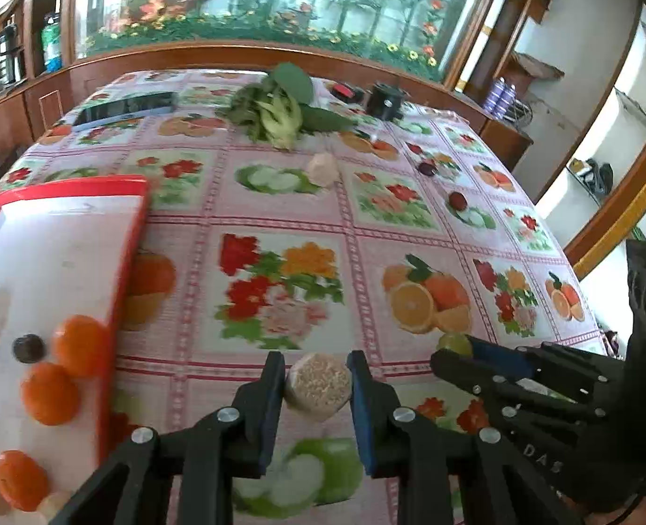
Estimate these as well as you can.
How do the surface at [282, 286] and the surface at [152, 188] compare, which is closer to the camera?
surface at [282, 286]

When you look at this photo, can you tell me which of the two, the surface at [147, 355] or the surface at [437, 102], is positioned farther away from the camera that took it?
surface at [437, 102]

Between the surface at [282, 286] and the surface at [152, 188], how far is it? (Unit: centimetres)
16.2

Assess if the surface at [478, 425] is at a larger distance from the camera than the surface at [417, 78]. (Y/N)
N

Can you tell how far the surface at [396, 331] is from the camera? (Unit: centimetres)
19.9

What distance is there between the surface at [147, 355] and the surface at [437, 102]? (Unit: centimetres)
151.8

